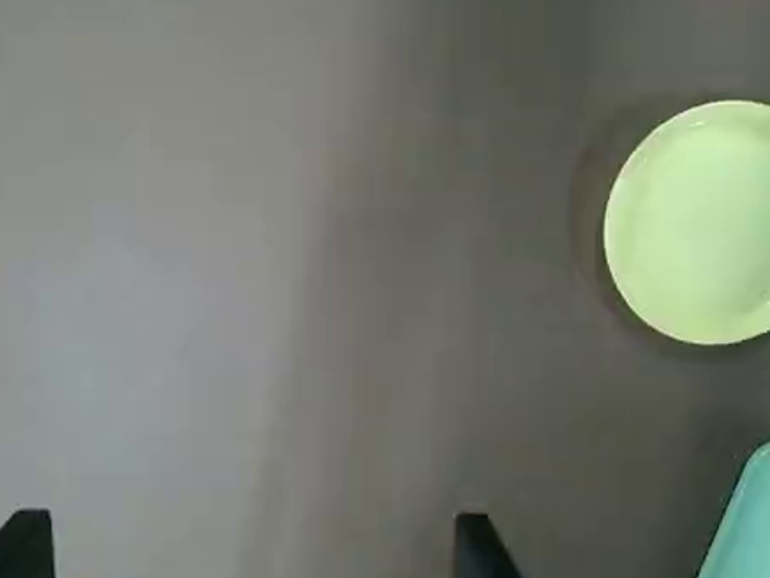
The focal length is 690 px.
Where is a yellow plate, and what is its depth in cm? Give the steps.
Location: (725, 222)
Opposite edges: (724, 101), (724, 344)
Size in the image = 344 − 101 = 243 px
True size ≈ 18.7 cm
Depth = focal length × true size / size in the image = 690 × 18.7 / 243 = 53.1 cm
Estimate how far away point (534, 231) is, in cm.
53.6
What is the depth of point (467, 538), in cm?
12.8
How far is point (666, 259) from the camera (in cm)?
53.7
